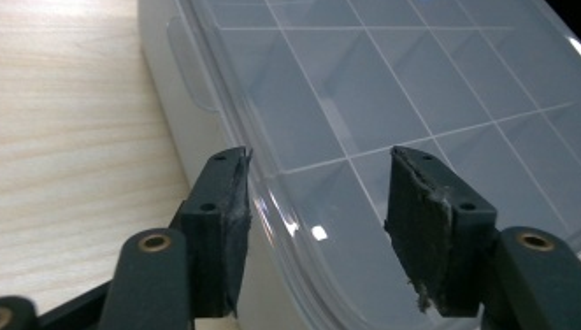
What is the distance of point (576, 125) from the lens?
246 millimetres

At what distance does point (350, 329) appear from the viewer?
0.093 m

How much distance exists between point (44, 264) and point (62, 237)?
0.49 inches

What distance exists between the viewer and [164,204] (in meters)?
0.193

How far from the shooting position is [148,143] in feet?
0.672

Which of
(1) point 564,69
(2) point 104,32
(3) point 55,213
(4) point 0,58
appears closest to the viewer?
(3) point 55,213

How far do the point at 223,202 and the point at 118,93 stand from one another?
0.546 ft

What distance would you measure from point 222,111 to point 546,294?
98 millimetres

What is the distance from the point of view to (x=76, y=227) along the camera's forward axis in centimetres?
17.2

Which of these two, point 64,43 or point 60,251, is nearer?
point 60,251

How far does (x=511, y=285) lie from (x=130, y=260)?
0.062m

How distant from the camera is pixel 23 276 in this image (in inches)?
6.12

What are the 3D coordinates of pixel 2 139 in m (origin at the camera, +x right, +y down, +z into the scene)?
(-0.134, -0.012, 0.176)

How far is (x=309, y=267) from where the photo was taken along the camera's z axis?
9.7cm

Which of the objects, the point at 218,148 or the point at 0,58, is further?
the point at 0,58

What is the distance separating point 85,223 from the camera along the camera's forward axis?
17.4cm

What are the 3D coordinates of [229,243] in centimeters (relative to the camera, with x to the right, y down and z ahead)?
(-1.2, 1.5, 7.6)

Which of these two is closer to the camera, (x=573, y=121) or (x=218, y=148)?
(x=218, y=148)

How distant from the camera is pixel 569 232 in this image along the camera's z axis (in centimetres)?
19.6

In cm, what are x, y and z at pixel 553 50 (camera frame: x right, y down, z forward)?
(19.9, -8.7, 28.3)

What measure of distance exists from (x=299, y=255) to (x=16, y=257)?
0.131 meters

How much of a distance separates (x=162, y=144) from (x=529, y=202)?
0.197m

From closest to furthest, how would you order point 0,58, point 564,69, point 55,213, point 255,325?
point 255,325 < point 55,213 < point 0,58 < point 564,69
